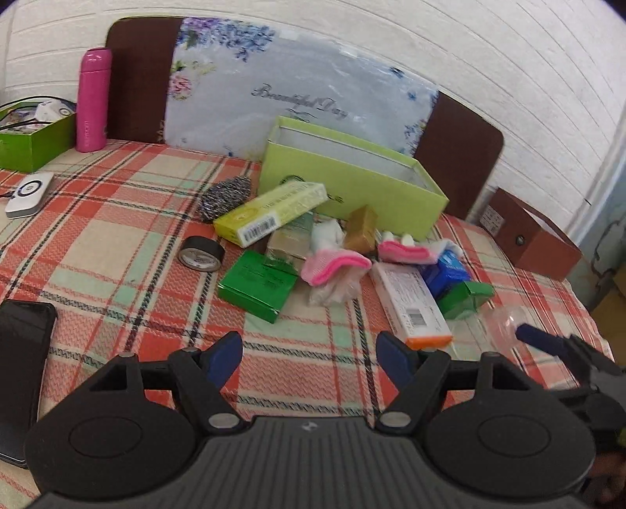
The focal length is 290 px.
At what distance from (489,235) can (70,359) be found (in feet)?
2.508

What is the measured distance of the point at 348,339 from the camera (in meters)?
0.266

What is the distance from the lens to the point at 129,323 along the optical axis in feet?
0.673

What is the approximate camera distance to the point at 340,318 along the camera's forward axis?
0.285 m

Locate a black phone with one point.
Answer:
(24, 376)

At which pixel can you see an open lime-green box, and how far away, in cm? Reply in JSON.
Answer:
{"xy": [353, 183], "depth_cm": 38.6}

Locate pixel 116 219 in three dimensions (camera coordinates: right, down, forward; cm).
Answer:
(-22.7, -5.3, 28.5)

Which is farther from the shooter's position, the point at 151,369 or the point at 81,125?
the point at 81,125

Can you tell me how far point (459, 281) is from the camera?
323 mm

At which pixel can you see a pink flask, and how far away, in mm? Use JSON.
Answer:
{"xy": [92, 99], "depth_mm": 341}

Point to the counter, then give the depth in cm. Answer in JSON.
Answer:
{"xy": [117, 243], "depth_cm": 26.2}

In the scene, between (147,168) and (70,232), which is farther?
(147,168)

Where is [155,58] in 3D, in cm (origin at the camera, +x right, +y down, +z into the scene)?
(-27.5, -37.1, 36.9)

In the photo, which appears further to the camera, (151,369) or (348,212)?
(348,212)

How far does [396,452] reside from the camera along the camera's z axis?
4.8 cm

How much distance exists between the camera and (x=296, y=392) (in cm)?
21.0

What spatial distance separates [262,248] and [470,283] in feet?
0.804

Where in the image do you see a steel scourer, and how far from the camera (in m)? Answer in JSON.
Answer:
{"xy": [225, 195], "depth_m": 0.327}

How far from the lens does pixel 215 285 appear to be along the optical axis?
0.886ft

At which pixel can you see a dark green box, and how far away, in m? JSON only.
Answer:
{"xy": [256, 284], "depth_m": 0.261}

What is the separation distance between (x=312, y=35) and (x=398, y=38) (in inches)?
6.28

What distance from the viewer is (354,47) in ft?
1.346

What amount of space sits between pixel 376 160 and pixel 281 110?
0.651ft
